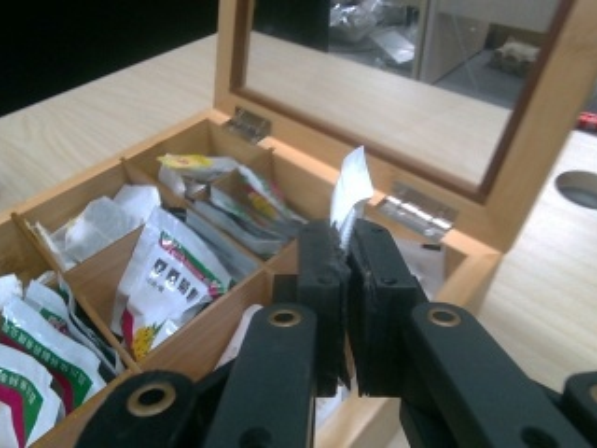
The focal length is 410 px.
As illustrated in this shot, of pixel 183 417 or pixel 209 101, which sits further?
pixel 209 101

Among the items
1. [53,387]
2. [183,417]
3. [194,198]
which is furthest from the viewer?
[194,198]

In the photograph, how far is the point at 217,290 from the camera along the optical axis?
0.185 meters

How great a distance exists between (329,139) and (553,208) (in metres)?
0.196

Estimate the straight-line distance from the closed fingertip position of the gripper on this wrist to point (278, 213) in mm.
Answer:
128

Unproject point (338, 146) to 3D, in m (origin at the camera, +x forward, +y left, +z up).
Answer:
(0.239, -0.024, 0.046)

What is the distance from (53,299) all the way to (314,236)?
5.62 inches

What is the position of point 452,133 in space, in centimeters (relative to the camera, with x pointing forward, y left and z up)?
(20.6, -7.8, 4.6)

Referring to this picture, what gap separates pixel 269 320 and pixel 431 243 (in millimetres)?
147

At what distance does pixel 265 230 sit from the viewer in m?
0.204

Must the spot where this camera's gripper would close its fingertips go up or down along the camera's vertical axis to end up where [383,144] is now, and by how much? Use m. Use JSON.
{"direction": "up", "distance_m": 0.051}

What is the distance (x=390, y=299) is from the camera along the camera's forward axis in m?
0.076

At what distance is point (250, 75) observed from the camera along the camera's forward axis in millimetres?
283

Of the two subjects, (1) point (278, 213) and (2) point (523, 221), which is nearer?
(2) point (523, 221)

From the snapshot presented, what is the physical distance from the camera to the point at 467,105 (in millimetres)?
200

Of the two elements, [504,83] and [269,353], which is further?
[504,83]

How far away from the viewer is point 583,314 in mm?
245

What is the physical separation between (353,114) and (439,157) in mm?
60

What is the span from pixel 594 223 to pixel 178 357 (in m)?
0.304

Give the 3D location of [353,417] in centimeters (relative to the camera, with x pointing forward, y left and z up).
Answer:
(14.1, -1.9, -6.8)

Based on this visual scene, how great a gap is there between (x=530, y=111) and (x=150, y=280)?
19.5 centimetres

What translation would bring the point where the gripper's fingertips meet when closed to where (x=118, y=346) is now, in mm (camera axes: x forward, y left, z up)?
(53, 83, -43)

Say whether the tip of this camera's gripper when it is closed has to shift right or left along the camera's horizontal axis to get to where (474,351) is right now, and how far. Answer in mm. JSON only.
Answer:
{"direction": "right", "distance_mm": 17}

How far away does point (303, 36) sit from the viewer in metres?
0.258

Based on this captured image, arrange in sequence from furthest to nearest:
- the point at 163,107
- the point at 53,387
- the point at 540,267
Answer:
the point at 163,107
the point at 540,267
the point at 53,387

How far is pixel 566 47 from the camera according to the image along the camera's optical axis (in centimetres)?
15.3

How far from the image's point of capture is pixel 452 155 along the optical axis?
0.672ft
